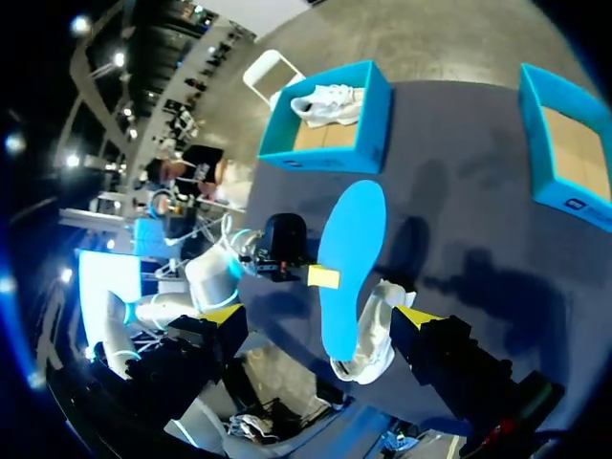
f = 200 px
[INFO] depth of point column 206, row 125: 161.8 inches.
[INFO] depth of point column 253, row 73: 50.1 inches.
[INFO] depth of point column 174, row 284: 134.2 inches.
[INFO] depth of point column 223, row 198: 51.4 inches.
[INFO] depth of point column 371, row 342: 15.8 inches.
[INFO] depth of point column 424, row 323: 3.1 inches.
